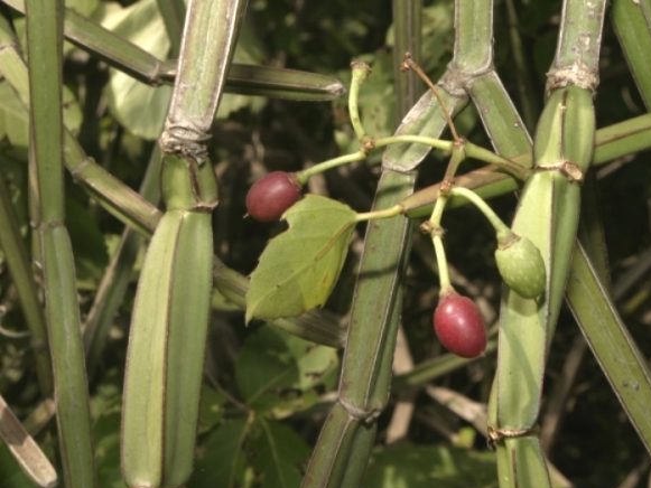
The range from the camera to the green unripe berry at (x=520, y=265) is 10.4 inches.
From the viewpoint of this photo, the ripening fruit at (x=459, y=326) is 10.6 inches away.
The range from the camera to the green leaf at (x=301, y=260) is 10.9 inches.
